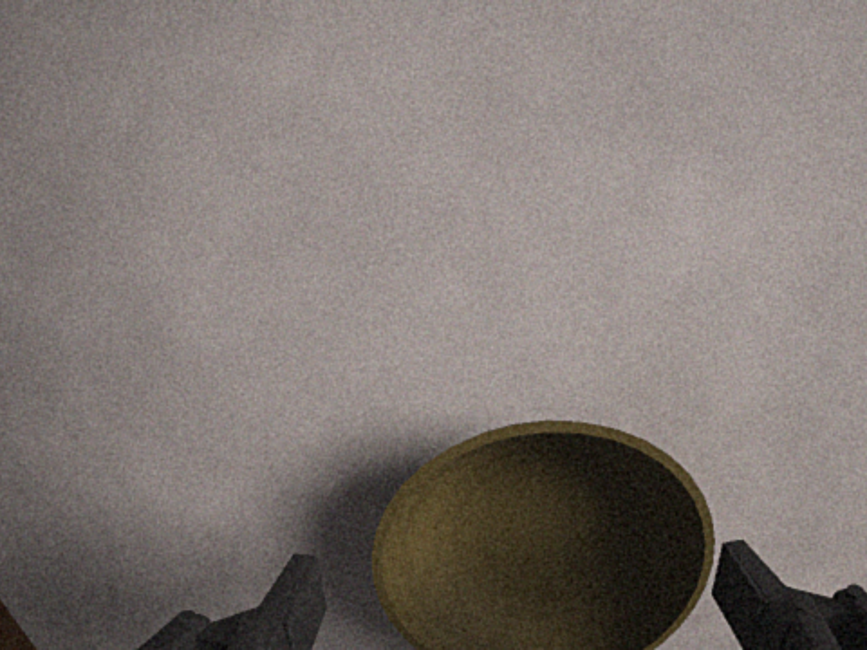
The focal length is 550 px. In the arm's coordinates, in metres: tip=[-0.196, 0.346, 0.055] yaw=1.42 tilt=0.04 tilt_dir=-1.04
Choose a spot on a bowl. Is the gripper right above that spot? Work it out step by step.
Bowl: pixel (544, 542)
Spot straight below the gripper: (519, 516)
Offset right in the picture: about 0.009 m
Offset up in the picture: about -0.010 m
Picture right, in the arm's axes = (cos(yaw), sin(yaw)) = (cos(1.42), sin(1.42)) = (0.150, 0.989)
Picture up, in the arm's axes = (-sin(yaw), cos(yaw)) = (-0.989, 0.150)
Move = offset right * picture right + offset up * picture up = 0.009 * (0.150, 0.989) + (-0.010) * (-0.989, 0.150) = (0.011, 0.007) m
Goal = tip + move = (-0.196, 0.346) + (0.011, 0.007) = (-0.185, 0.353) m
Length of the move = sqrt(0.011^2 + 0.007^2) = 0.013 m
Lined up (within 0.02 m)? 0.013 < 0.02, so yes
